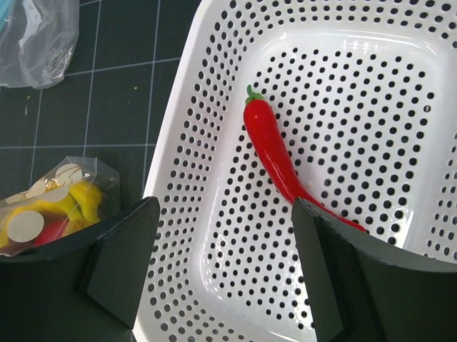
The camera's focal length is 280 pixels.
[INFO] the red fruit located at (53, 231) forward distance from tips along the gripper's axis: 5.0 centimetres
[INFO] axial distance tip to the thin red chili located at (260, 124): 11.7 centimetres
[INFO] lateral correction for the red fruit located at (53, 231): Left: 17.6 centimetres
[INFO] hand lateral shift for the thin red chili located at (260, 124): Right: 3.1 centimetres
